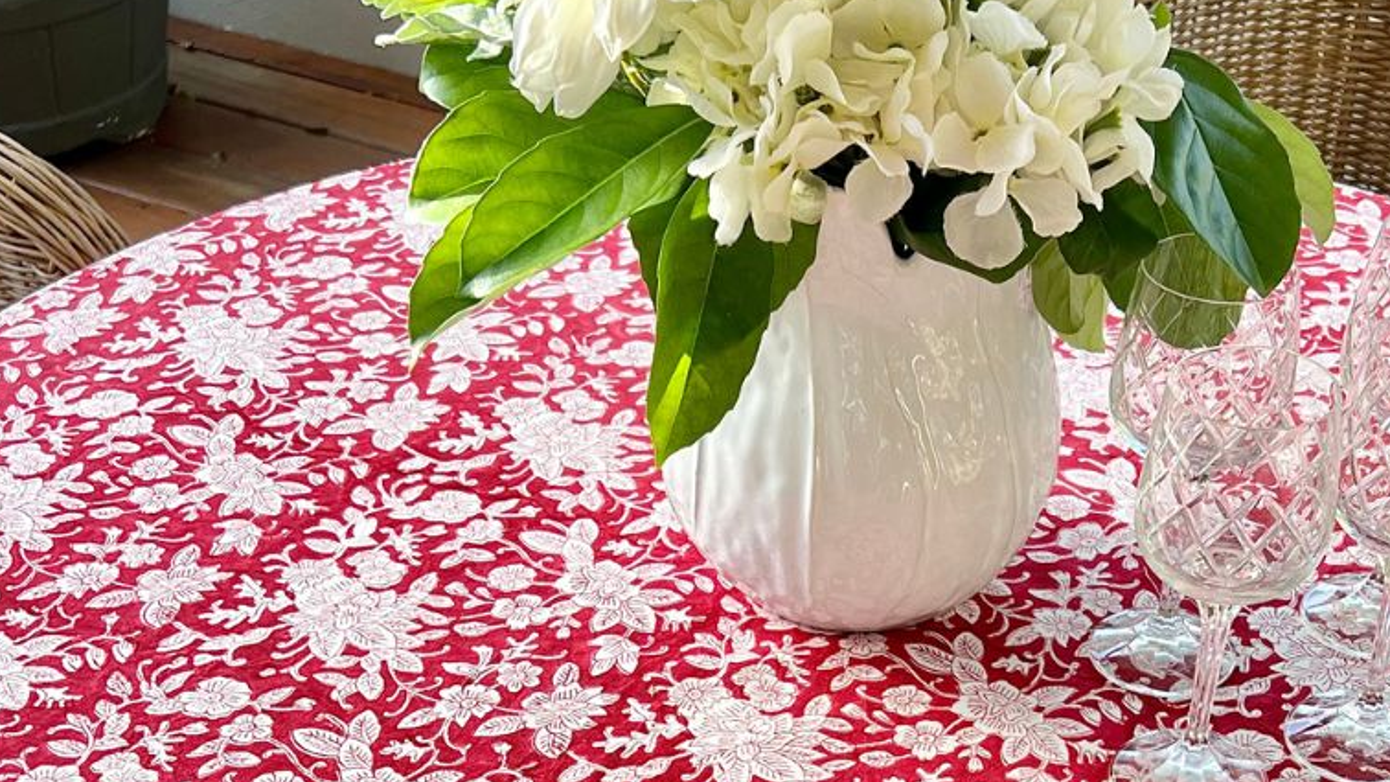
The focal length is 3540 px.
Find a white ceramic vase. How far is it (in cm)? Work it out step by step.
Pixel: (876, 438)
Endpoints: (771, 611), (979, 280)
Apparent span = √((979 − 771)² + (611 − 280)²) = 391 px
True span ≈ 15.8 cm
Distance from the camera = focal length × true span / apparent span = 3540 × 15.8 / 391 = 143.0 cm
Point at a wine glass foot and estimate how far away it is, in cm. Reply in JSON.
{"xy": [1190, 781], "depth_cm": 142.9}
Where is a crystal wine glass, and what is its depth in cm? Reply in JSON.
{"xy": [1223, 560], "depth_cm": 139.0}
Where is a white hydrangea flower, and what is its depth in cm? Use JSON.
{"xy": [1048, 100], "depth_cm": 130.5}
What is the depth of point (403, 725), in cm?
145.6
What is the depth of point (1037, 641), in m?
1.516
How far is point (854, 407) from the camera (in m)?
1.414
